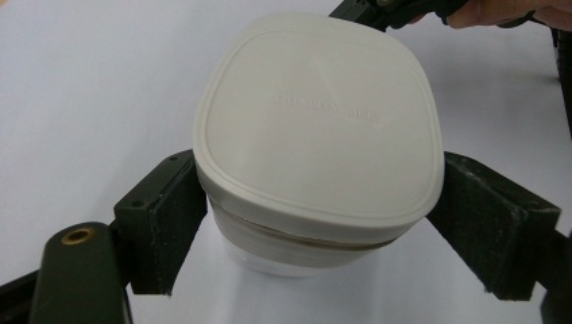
[request] i need the depth for the rounded square lid located at column 317, row 122
[A] 81mm
[B] 41mm
[reply] A
[request] Next, the distance between the rounded square lid located at column 317, row 122 and the spot at column 323, row 207. Report lengths in mm.
[reply] 24mm
[request] Camera distance of the spot at column 556, row 83?
[A] 132mm
[B] 62mm
[C] 280mm
[D] 29mm
[reply] C
